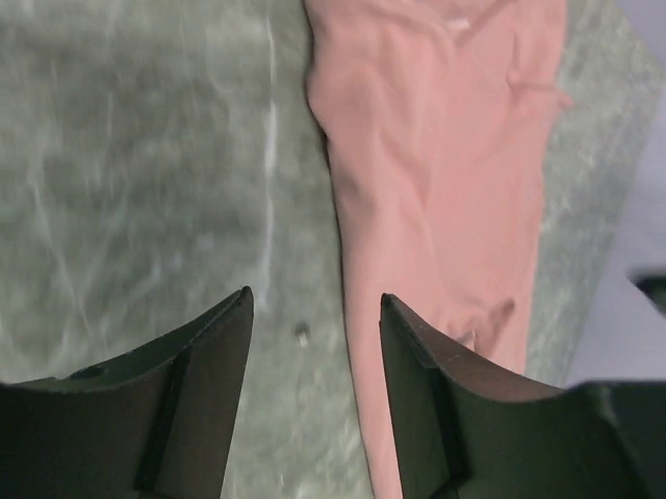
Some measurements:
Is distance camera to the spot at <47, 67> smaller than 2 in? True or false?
False.
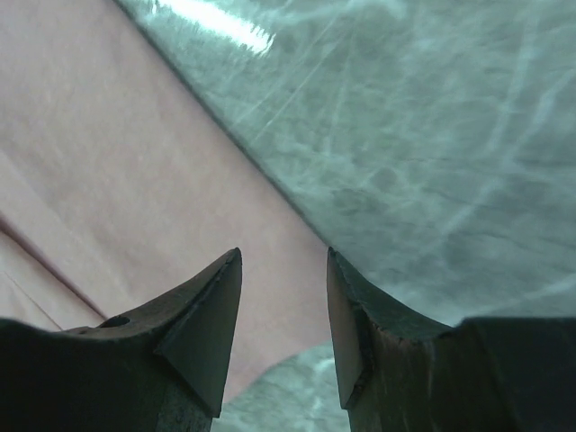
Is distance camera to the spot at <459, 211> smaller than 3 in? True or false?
False.
